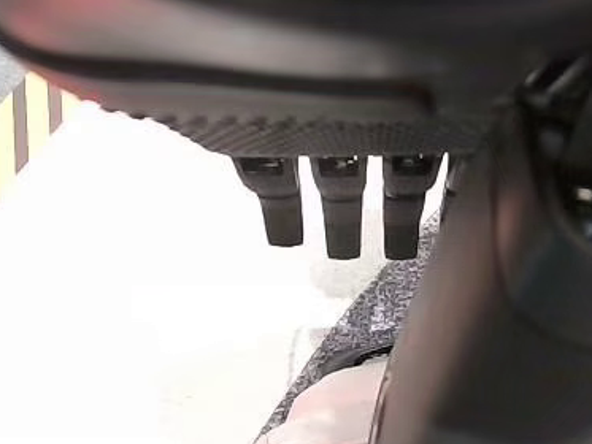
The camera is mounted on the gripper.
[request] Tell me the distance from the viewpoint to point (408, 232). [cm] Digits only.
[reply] 18.2
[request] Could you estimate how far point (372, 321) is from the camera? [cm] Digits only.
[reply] 51.5
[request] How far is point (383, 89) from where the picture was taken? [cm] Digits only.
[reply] 6.2
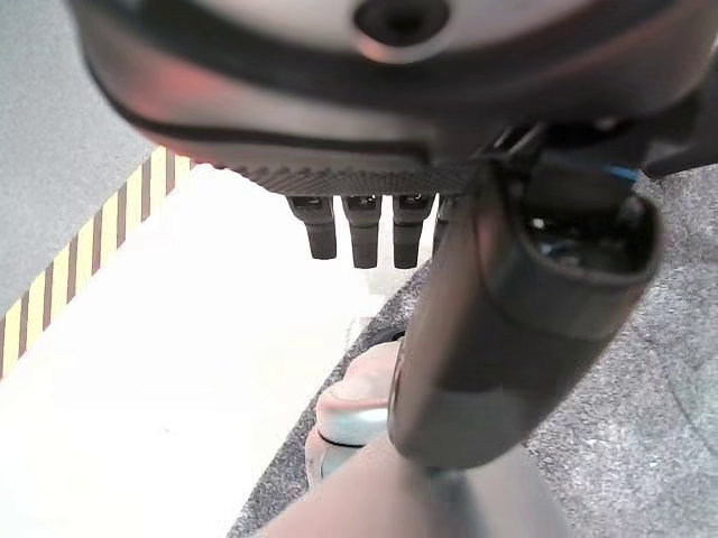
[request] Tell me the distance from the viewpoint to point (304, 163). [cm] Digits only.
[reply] 6.7
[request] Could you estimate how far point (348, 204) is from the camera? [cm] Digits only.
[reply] 15.8
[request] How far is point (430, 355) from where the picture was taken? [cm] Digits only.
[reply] 7.6
